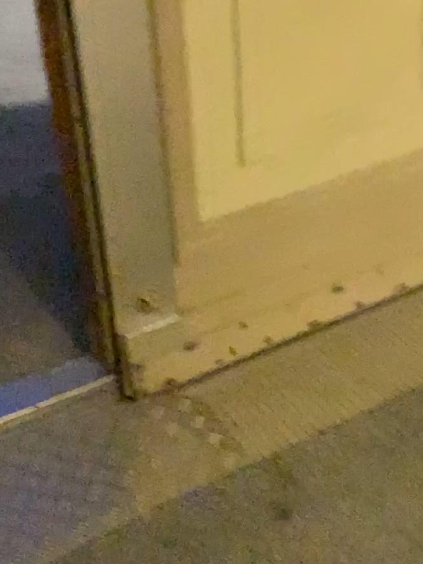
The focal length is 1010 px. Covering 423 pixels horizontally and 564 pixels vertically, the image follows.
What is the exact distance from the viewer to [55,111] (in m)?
1.76

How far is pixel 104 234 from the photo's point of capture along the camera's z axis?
191cm

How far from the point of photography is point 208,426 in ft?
6.74

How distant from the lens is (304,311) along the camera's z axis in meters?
2.25

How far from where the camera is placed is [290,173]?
2.05 m

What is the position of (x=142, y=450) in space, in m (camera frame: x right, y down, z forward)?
(-0.13, 0.33, 2.00)

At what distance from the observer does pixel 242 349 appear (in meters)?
2.20

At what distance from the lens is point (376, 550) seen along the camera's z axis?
1.78 meters

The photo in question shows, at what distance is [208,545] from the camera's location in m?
1.82

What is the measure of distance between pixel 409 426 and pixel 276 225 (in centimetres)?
49

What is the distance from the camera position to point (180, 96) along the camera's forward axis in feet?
5.95

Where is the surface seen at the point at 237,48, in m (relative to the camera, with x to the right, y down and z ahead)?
(0.05, -0.43, 1.83)

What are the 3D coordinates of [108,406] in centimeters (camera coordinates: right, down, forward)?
(-21, 25, 209)
